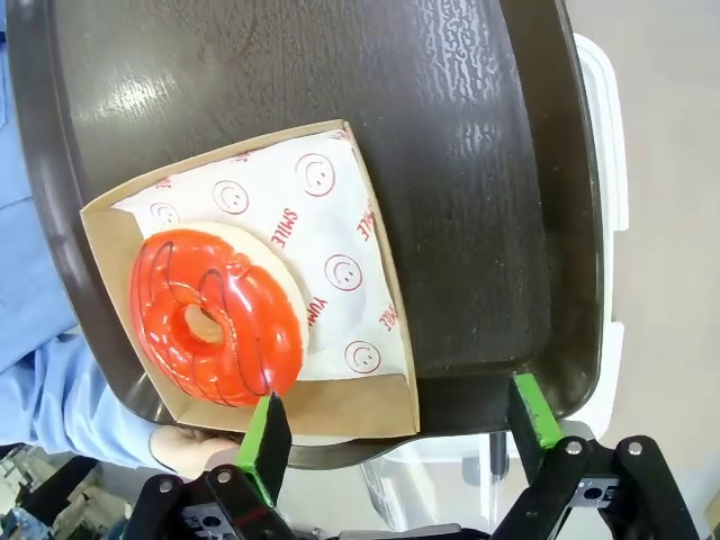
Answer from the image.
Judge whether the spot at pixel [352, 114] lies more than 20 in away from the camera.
no

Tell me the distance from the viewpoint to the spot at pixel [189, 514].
3 in

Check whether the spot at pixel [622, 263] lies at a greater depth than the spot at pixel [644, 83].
yes

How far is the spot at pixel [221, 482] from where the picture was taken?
3 in

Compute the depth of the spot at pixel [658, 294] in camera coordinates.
14 in

